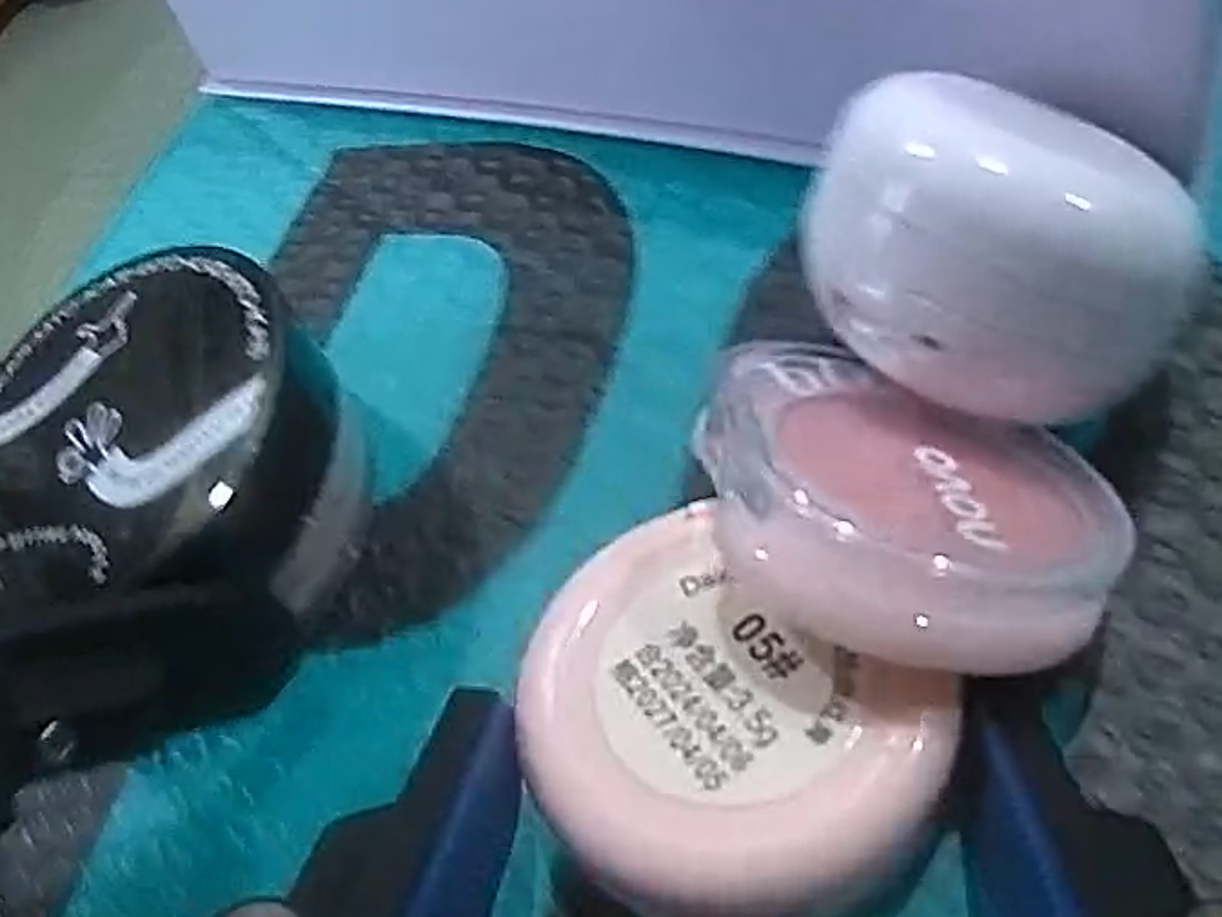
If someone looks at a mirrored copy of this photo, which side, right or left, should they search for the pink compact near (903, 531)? left
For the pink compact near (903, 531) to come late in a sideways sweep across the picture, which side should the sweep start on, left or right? left
